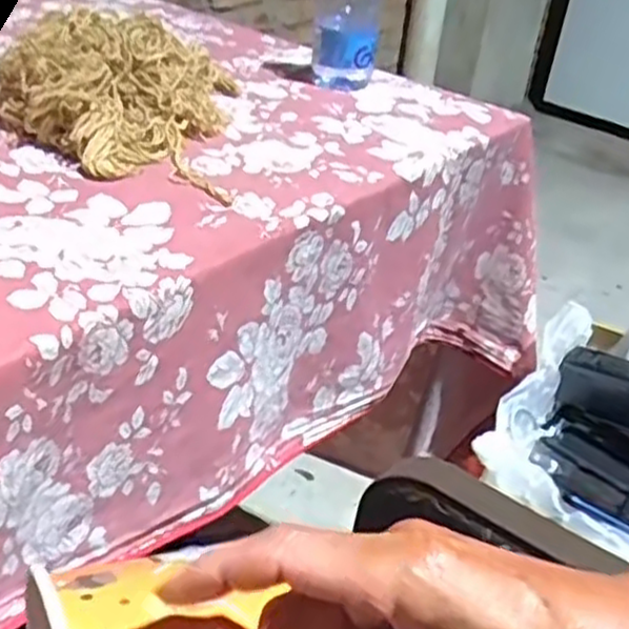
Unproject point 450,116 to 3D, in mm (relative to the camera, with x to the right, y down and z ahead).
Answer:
(133, -193, 754)

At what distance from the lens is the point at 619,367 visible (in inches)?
30.70

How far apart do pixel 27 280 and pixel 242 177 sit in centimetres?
20.1

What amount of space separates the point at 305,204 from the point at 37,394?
0.791 feet

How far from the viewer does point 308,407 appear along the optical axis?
65.9 centimetres

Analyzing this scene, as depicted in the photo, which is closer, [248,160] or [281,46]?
[248,160]

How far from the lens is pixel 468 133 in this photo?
2.342 feet

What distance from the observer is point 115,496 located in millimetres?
509

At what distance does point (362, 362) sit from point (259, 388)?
13.7 centimetres

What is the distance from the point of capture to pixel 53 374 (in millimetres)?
414

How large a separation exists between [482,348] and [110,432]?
505 mm

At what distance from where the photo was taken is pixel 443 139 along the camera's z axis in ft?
2.288

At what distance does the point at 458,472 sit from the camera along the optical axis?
0.534 metres

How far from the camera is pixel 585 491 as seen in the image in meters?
0.734

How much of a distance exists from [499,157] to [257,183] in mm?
296

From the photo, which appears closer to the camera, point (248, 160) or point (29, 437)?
point (29, 437)

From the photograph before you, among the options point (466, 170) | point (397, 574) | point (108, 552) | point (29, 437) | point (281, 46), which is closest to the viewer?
point (397, 574)

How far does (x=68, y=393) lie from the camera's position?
0.433 metres

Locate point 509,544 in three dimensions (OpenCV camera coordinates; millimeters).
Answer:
(126, 148, 498)

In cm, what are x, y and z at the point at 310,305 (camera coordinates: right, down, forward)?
(-0.3, -0.7, 59.3)

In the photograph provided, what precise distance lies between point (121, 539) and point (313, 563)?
1.032 feet

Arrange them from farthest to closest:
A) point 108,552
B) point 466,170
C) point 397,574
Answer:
point 466,170 > point 108,552 > point 397,574

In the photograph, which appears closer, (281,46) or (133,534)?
(133,534)
